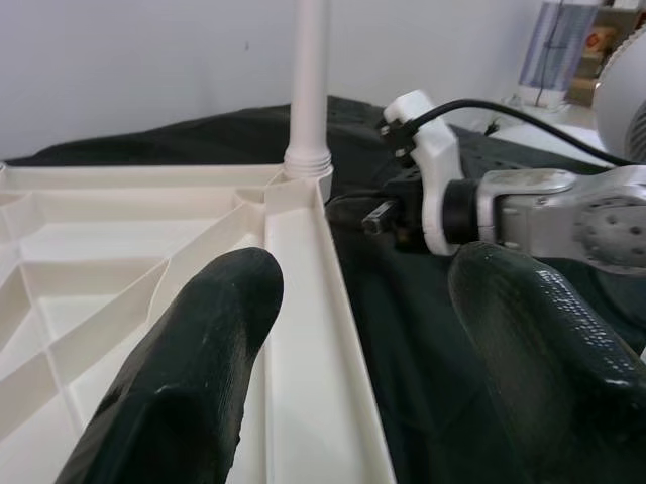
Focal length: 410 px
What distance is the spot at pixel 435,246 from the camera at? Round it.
0.30 metres
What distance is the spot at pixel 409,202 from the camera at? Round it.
0.32 metres
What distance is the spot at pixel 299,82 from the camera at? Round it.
0.39 metres
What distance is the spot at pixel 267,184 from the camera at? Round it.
0.39 metres
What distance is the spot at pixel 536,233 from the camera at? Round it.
0.27 metres
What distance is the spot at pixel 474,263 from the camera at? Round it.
0.09 metres
